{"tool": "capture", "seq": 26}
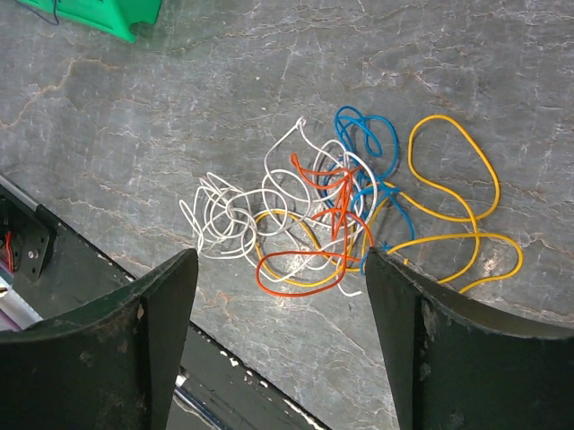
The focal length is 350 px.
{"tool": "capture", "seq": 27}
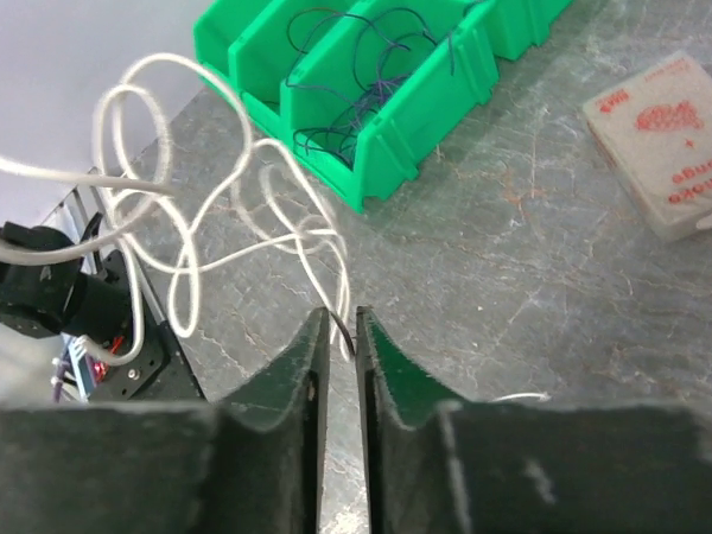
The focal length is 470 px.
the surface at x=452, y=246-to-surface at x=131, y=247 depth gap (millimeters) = 198
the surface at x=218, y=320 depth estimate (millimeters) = 437
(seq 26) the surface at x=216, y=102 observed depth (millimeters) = 301
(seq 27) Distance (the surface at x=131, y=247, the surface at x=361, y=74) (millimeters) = 341
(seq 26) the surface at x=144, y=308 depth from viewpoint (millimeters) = 93
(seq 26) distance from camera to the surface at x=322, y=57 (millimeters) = 259
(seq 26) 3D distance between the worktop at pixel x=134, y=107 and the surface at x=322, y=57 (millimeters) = 196
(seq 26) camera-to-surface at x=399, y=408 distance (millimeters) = 110
